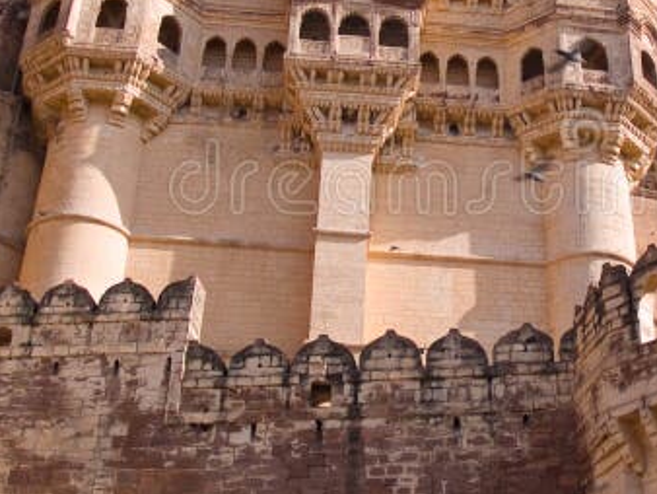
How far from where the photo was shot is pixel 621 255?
25.6 meters

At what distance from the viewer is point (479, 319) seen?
25485 millimetres

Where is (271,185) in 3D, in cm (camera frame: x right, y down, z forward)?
(-116, -127, 2696)

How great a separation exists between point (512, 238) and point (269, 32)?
23.7 ft

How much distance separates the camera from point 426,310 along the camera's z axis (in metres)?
25.6

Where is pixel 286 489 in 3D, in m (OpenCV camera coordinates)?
(-0.43, 2.60, 14.35)

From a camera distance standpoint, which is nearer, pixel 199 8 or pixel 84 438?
pixel 84 438

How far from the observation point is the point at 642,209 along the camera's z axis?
29622 mm

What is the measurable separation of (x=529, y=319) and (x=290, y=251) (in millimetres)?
4924

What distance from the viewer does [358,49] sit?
2722 centimetres

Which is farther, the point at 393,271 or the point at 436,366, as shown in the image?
the point at 393,271

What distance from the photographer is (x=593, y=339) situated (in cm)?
1394

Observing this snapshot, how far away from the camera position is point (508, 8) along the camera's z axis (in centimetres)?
2934

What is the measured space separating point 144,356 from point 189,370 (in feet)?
1.81

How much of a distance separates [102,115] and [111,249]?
119 inches

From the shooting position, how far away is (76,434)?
15.0m

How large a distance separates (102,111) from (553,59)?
31.3 ft

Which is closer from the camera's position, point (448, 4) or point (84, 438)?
point (84, 438)

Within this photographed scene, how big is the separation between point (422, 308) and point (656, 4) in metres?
10.3

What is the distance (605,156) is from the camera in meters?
26.8

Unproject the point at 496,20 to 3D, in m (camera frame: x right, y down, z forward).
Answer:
(3.84, -5.19, 29.34)
